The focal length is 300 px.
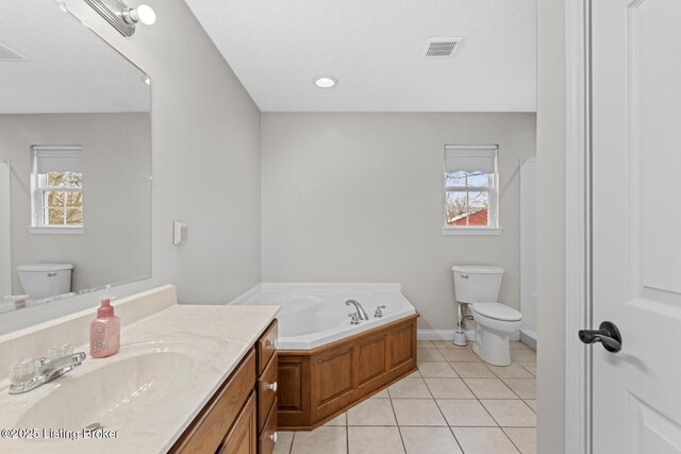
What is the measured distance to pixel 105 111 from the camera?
3.74 ft

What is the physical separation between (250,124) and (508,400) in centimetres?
320

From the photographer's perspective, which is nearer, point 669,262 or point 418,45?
point 669,262

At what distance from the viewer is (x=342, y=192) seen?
10.7ft

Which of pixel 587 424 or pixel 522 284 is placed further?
pixel 522 284

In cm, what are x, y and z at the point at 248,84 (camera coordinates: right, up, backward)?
(-82, 127, -265)

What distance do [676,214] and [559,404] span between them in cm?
68

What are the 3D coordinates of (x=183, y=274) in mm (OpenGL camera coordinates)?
(-899, -274, -1702)

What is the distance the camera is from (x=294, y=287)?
3188 mm

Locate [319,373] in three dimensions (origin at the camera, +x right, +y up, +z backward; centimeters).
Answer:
(-13, -95, -192)

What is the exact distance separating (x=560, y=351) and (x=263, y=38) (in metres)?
2.34

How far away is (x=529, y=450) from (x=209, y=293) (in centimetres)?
217

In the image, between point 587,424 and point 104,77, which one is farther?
point 104,77

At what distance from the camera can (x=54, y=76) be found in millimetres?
965

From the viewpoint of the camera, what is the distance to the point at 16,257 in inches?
32.9

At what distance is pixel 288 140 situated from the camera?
326cm

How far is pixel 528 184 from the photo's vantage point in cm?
326

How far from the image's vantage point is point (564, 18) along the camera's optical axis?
96cm

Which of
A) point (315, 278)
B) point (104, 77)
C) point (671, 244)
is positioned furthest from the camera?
point (315, 278)

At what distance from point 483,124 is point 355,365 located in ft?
9.28

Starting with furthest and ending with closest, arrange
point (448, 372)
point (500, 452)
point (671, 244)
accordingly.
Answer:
point (448, 372) > point (500, 452) > point (671, 244)

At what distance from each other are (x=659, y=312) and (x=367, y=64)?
227 centimetres

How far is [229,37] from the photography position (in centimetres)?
200
